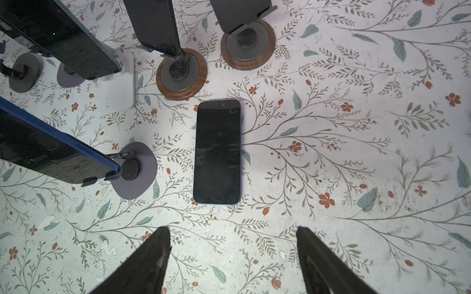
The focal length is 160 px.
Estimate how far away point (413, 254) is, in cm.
19.0
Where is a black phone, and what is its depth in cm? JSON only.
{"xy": [216, 185], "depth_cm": 23.4}
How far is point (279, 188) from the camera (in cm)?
22.7
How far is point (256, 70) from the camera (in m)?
0.271
